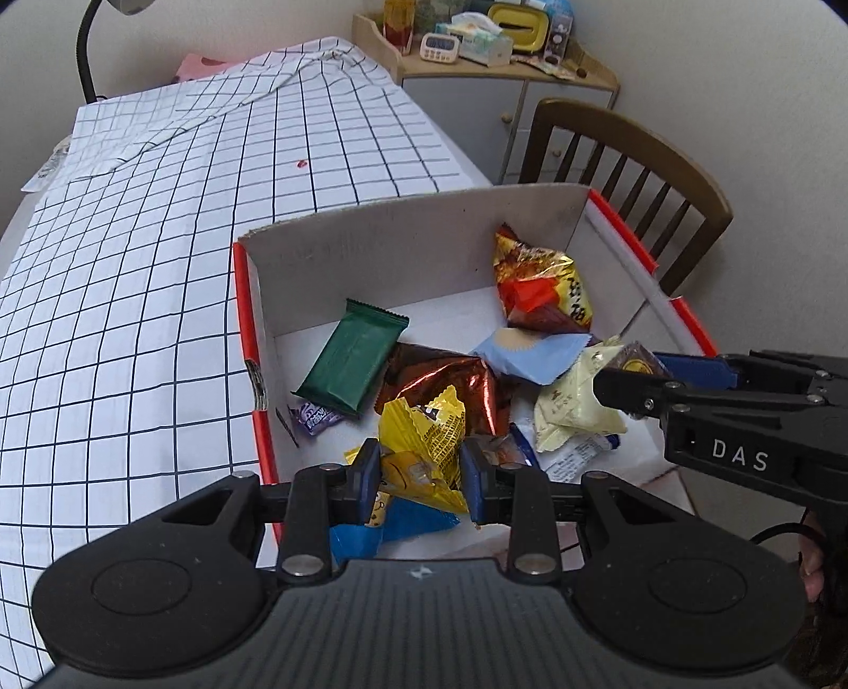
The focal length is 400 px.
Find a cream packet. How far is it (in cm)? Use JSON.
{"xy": [573, 403], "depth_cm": 24.7}
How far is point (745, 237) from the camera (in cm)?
60.6
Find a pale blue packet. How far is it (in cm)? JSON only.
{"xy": [530, 353], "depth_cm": 27.2}
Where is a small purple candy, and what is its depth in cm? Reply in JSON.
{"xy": [316, 416], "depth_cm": 26.5}
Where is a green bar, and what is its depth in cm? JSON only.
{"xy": [353, 363], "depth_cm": 27.9}
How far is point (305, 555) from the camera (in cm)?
6.2
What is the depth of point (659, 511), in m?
0.07
